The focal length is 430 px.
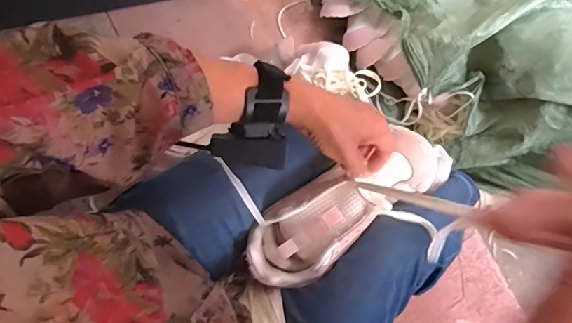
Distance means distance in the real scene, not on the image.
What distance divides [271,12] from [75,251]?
833 mm

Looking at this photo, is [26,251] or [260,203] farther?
[260,203]

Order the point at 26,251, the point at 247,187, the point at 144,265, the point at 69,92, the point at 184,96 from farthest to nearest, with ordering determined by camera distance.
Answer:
the point at 247,187 > the point at 144,265 > the point at 184,96 > the point at 69,92 > the point at 26,251

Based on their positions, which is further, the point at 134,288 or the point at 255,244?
the point at 255,244

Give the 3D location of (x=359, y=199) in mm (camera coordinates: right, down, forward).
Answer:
(83, 43, 484)

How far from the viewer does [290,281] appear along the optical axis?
1.630ft

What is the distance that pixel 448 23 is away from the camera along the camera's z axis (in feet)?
2.490

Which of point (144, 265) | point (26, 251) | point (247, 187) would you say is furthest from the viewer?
point (247, 187)

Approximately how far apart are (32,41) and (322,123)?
0.219m

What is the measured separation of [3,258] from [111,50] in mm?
143

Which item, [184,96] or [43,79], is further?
[184,96]

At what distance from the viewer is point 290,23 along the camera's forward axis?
992mm

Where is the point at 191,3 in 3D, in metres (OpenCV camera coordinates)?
(-0.220, -0.367, 1.004)

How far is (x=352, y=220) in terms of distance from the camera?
1.574 ft

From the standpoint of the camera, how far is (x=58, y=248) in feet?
0.863

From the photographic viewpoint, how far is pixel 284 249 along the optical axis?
486 millimetres

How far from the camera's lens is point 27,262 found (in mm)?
237

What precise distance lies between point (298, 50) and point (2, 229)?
2.201 ft

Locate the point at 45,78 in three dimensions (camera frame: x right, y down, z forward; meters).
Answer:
(-0.147, -0.051, 0.264)

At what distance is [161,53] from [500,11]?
615mm

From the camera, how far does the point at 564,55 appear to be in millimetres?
683

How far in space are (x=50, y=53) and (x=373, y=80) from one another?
53.6 centimetres

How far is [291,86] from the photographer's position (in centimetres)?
34.5
